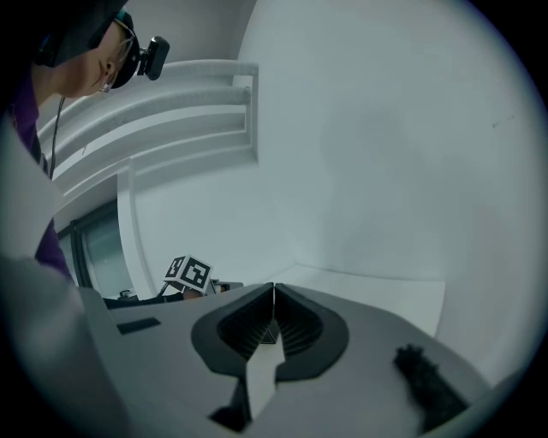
How much distance separates the camera from the spot at pixel x=310, y=180? Answer in m. -> 0.548 m
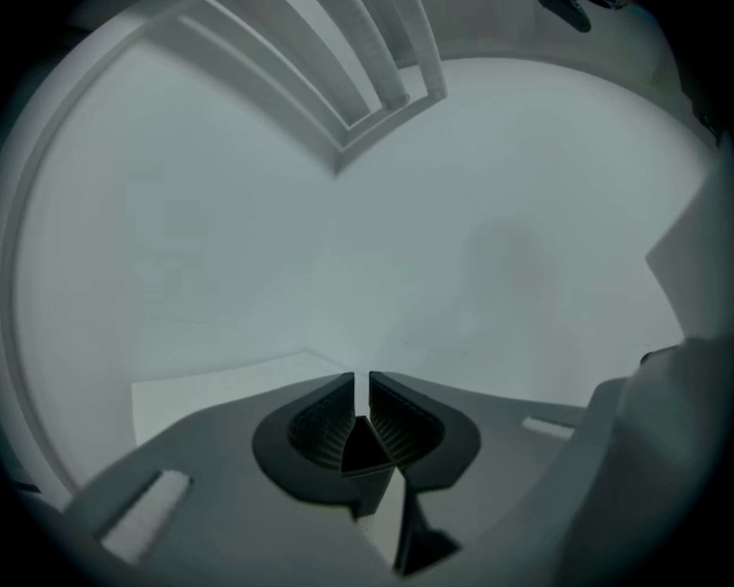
How much distance separates the camera from the spot at pixel x=325, y=261? Answer in m. -> 0.721 m
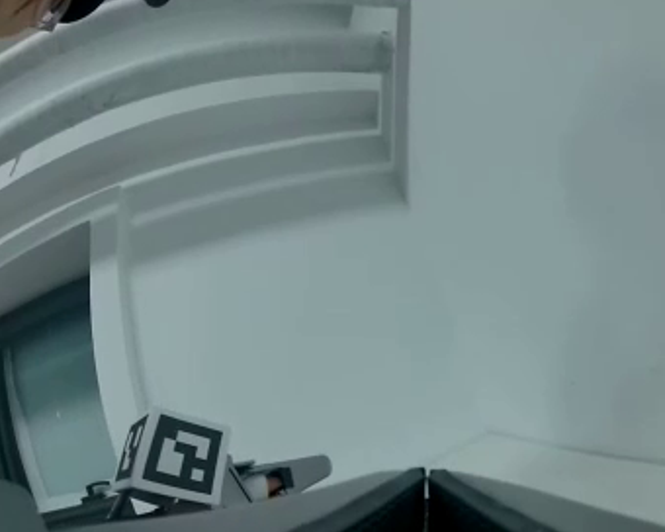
How much distance separates the camera from the spot at pixel x=216, y=173? Answer in m. -> 1.061 m
